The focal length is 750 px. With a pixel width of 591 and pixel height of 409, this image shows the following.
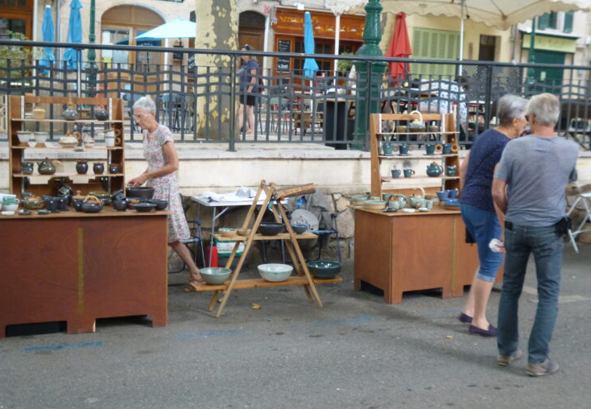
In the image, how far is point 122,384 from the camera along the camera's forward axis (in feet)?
15.5

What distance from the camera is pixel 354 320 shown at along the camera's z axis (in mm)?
6331

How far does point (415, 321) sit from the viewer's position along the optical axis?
249 inches

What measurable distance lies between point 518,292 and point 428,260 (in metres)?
2.03

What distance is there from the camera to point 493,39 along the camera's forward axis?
2572 centimetres

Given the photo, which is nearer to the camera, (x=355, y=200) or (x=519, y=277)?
(x=519, y=277)

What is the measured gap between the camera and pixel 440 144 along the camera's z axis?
7.97 meters

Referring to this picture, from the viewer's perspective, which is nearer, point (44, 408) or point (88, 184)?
point (44, 408)

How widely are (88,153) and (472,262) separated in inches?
160

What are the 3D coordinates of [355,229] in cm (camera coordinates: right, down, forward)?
(59, 25, 735)

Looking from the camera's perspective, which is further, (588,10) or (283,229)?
(588,10)

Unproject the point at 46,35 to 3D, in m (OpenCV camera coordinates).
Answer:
(-5.82, -3.94, 17.47)

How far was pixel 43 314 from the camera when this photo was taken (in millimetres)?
5656

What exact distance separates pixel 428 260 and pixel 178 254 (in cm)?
244

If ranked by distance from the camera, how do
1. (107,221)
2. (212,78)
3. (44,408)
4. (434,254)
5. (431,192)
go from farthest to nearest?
(212,78) > (431,192) > (434,254) > (107,221) > (44,408)

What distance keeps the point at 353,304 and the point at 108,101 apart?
3009mm

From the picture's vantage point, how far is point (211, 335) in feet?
19.1

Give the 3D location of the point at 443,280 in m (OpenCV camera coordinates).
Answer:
(1.40, 0.72, 7.07)

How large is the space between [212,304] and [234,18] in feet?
22.2

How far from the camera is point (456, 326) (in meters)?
6.17

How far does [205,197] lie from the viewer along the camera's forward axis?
8.07 m

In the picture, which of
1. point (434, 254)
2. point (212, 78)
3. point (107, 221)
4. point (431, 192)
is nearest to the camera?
point (107, 221)

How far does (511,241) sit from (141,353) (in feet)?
8.80
